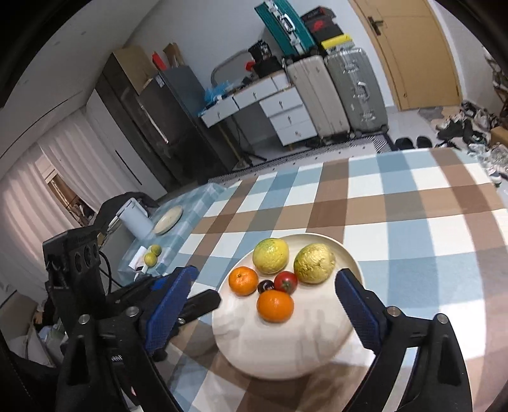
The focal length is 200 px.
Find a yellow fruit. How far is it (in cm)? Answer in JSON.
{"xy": [270, 256], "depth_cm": 25.2}
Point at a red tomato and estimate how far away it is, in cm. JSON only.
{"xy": [286, 280], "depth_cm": 22.3}
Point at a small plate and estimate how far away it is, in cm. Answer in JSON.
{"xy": [168, 221], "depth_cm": 90.9}
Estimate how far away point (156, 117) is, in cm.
183.4
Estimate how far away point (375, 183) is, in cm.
30.9
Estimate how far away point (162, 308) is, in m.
0.072
